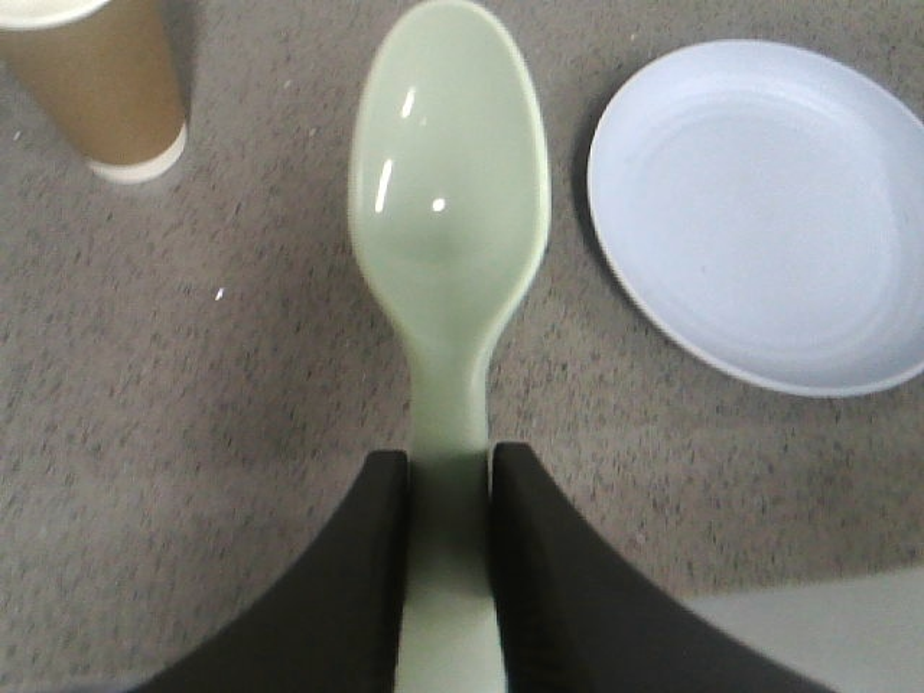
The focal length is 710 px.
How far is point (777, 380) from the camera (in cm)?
36.0
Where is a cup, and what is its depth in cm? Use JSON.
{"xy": [94, 61], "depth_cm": 30.6}
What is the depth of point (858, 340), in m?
0.389
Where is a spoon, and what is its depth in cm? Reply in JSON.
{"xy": [451, 162], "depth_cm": 17.1}
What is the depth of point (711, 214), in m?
0.414
